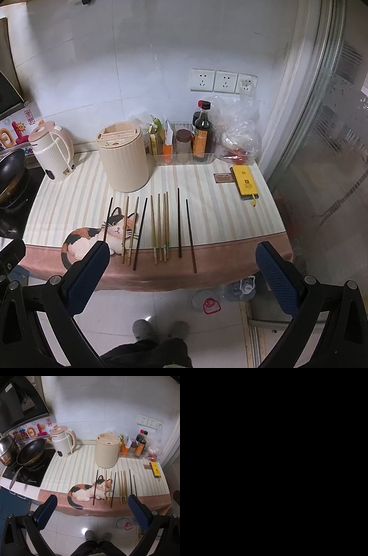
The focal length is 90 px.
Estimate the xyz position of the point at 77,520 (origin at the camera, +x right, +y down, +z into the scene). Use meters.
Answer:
(-0.179, 0.724, 0.951)

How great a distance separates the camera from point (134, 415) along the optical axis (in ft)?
1.549

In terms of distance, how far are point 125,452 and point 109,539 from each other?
3.358 ft

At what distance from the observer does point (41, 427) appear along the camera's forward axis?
23.69 inches

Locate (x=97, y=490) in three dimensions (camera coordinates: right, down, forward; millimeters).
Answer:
(44, 143, 469)

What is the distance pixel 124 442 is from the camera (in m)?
0.576

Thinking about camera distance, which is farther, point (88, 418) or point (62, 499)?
point (88, 418)

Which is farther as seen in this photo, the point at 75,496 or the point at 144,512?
the point at 75,496

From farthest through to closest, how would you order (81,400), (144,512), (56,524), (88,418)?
(56,524) → (88,418) → (81,400) → (144,512)

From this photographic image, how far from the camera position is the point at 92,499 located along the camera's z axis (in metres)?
0.439

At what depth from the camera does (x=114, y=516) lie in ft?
1.456

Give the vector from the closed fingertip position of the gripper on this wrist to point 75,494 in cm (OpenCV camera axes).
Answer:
(-8.5, 12.3, 33.0)

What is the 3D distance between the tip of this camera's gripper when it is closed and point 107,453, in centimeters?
36.5

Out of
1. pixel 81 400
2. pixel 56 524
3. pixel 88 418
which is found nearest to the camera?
pixel 81 400

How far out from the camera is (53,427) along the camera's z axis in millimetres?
612

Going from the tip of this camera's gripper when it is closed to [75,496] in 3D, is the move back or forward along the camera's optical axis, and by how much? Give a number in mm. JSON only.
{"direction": "forward", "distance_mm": 324}

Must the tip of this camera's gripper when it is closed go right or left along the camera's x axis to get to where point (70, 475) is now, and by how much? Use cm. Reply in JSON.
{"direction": "left", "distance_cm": 13.0}

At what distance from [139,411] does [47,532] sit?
168.9cm

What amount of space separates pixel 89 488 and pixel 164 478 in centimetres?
59.7

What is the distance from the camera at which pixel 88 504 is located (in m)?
0.422

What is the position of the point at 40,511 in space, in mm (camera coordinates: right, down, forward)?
(-55, 49, 71)

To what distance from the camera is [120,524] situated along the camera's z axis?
0.752m

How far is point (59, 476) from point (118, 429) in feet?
1.812

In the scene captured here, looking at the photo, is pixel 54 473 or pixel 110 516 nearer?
pixel 110 516

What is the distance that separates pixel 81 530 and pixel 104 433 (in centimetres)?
111.6

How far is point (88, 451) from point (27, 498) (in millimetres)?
602

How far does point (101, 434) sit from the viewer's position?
0.494 meters
